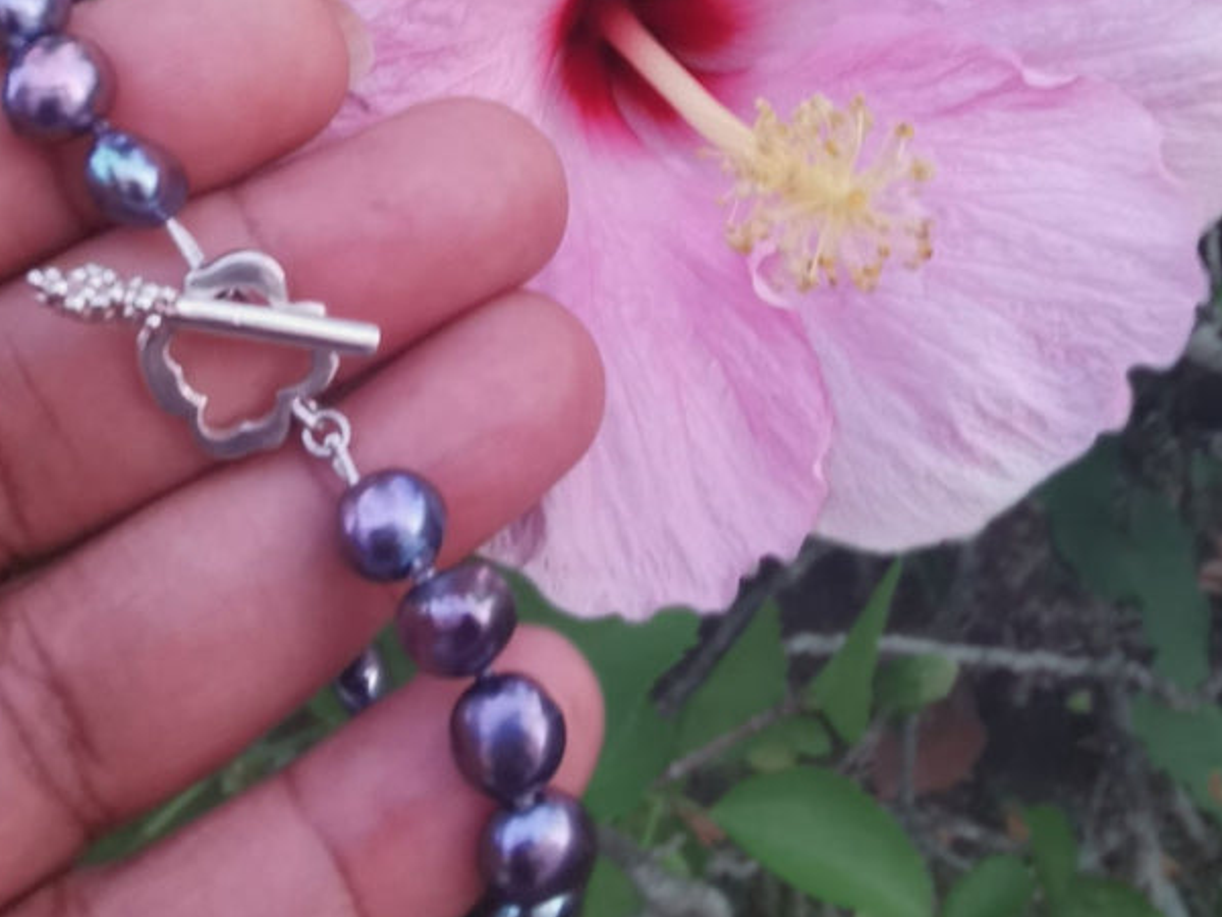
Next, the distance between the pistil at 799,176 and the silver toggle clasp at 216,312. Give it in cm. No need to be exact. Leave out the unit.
6
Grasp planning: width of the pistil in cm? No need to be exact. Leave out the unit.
2
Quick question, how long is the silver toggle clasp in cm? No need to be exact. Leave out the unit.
3
